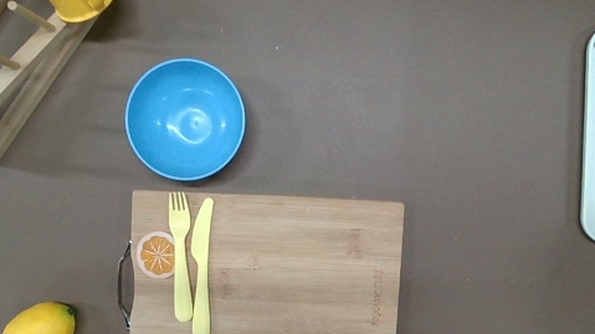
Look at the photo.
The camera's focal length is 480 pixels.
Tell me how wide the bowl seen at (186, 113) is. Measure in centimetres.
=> about 13.1 cm
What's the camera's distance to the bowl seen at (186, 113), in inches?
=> about 22.3 in
